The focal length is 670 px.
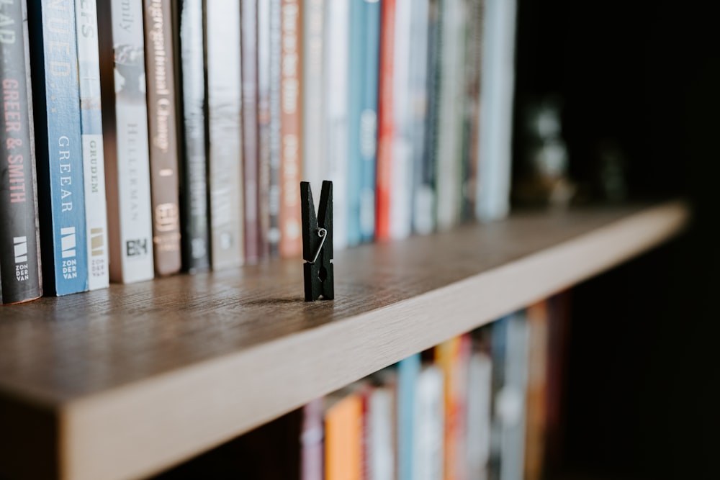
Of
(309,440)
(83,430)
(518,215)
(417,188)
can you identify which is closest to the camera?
(83,430)

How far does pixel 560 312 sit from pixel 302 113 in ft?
2.06

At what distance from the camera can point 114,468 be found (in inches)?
9.8

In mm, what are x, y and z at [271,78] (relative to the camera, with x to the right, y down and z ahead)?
(-72, -130, 543)

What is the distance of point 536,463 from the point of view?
3.31 feet

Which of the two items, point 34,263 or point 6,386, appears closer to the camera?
point 6,386

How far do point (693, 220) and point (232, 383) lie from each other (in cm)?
98

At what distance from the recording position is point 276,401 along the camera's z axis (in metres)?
0.32

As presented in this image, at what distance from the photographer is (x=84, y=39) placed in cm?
42

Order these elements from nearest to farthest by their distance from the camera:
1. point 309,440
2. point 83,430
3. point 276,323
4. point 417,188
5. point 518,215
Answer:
point 83,430 → point 276,323 → point 309,440 → point 417,188 → point 518,215

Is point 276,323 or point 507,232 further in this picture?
point 507,232

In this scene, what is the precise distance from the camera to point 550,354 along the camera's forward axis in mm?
1018

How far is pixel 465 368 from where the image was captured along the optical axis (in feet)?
2.56

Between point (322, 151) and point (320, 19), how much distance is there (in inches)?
4.5

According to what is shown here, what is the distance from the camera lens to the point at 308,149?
0.59m

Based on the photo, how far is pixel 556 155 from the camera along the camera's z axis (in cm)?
105

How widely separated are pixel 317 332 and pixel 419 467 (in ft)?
1.34

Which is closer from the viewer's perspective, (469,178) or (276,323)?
(276,323)

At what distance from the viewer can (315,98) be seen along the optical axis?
0.59 metres

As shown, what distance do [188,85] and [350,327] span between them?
23cm

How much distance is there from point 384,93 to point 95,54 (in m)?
0.30

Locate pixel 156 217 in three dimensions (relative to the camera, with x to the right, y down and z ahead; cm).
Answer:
(-14, -2, 48)

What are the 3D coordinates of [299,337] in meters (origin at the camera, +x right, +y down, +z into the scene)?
(-0.03, 0.05, 0.33)
